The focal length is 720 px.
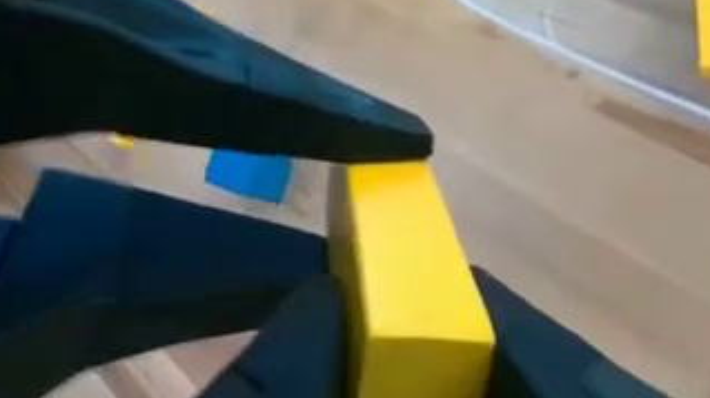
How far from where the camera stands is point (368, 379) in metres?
0.08

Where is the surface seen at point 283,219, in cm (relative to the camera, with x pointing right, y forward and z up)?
(-3.8, 37.8, -1.0)

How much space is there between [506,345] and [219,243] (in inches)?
2.82

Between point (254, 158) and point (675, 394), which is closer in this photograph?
point (675, 394)

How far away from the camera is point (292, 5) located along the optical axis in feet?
1.30

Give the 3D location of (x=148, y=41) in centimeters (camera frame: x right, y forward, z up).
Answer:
(-3.4, 11.5, 2.6)

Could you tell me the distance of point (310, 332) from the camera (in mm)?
84

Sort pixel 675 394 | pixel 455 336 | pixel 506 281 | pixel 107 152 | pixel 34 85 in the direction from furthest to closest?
pixel 107 152, pixel 506 281, pixel 675 394, pixel 34 85, pixel 455 336

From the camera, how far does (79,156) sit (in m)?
0.47

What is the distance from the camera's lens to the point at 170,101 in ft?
0.38

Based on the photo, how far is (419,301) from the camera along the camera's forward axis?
87 mm

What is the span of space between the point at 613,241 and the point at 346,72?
6.17 inches

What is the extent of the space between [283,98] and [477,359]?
0.05 m

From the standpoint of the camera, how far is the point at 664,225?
0.28 meters

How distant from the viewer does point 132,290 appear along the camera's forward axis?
126 mm

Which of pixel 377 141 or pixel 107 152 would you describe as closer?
pixel 377 141

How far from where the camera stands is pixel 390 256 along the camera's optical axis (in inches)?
3.77

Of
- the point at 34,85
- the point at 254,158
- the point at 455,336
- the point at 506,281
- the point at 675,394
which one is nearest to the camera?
the point at 455,336

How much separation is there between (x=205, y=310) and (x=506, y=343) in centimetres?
6.4

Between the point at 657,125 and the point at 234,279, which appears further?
the point at 657,125

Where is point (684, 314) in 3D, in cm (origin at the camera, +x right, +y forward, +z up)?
(12.3, 27.7, -4.3)

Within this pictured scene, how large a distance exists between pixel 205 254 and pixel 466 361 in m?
0.07
